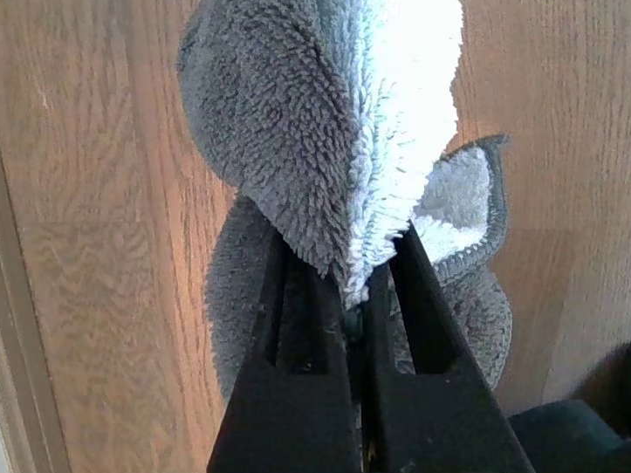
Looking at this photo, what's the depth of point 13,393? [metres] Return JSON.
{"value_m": 0.495}

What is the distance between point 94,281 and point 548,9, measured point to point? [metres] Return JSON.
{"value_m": 0.442}

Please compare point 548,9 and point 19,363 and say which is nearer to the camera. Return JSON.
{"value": "point 548,9"}

